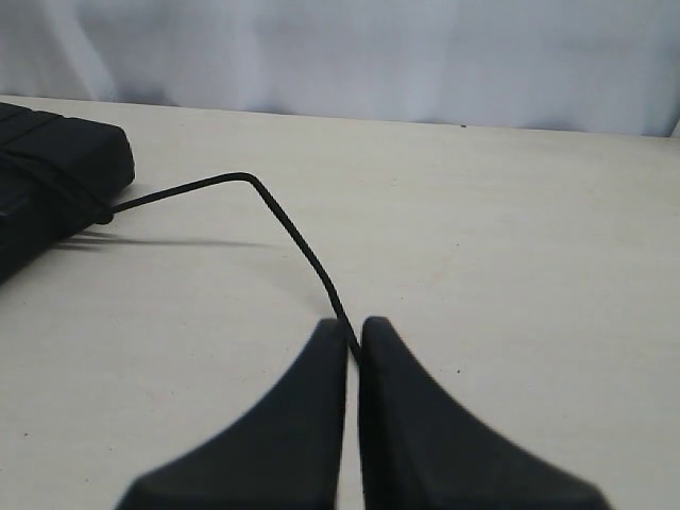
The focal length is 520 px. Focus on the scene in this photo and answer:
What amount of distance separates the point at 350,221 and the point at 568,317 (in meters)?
0.204

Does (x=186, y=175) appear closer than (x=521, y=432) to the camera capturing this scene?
No

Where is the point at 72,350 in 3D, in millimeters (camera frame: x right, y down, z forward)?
(-176, 77, 350)

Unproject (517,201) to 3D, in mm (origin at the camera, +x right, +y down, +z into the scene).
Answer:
(187, -35, 549)

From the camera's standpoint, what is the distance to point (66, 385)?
32.7 centimetres

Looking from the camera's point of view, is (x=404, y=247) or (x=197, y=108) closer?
(x=404, y=247)

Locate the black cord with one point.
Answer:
(292, 234)

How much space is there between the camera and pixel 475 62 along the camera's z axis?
0.662m

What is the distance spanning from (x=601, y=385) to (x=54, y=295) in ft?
1.283

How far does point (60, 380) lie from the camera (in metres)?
0.329

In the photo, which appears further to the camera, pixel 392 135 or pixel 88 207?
pixel 392 135

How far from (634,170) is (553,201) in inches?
5.95

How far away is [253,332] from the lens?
37.3 centimetres

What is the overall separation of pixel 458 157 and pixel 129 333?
1.386ft

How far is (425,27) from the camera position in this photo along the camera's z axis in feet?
2.097

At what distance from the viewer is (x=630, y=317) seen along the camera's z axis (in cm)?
40.9

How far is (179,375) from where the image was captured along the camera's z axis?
0.337 meters

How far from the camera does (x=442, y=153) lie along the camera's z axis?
2.091 feet

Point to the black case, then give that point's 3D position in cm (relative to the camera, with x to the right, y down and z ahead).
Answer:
[53,175], at (-22.2, -4.6, 41.2)
